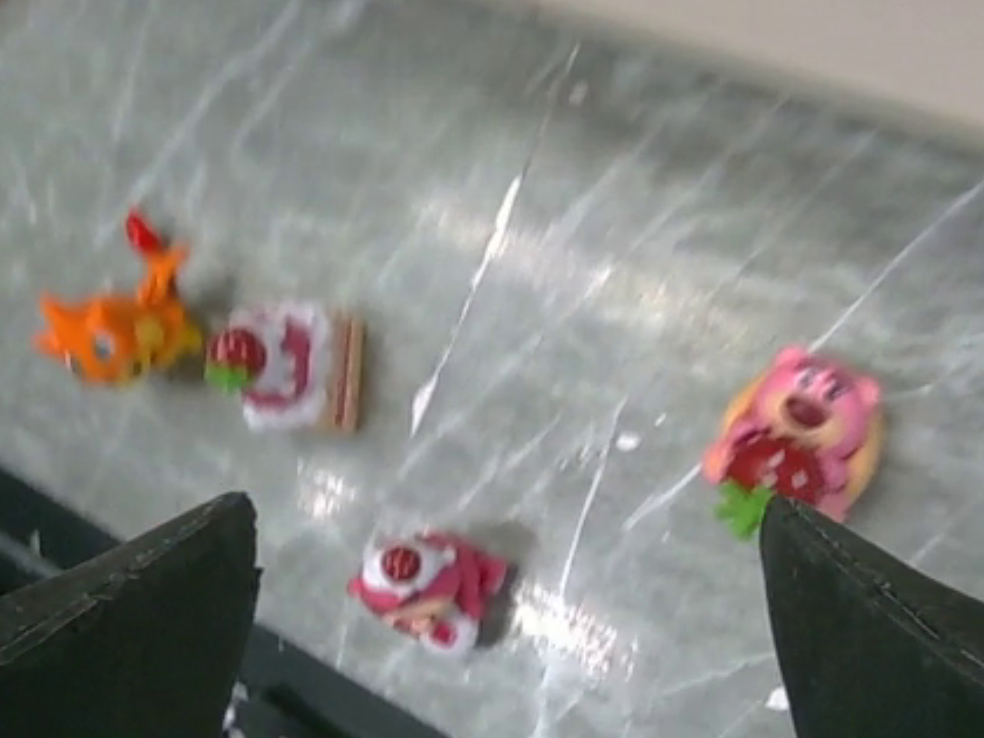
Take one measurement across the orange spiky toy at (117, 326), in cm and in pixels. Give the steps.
Physical size ≈ 6.2 cm
Opposite edges: (73, 369), (181, 266)
Size in the image = sqrt((181 - 73)^2 + (369 - 266)^2) = 149 px
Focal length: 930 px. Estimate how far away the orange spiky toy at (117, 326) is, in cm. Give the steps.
Distance from the camera = focal length * physical size / size in the image = 930 * 6.2 / 149 = 38.7 cm
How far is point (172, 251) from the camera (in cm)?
39.2
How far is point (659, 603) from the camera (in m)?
0.340
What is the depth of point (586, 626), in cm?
34.7
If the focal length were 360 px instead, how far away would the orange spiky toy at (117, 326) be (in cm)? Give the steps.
Distance from the camera = focal length * physical size / size in the image = 360 * 6.2 / 149 = 15.0 cm
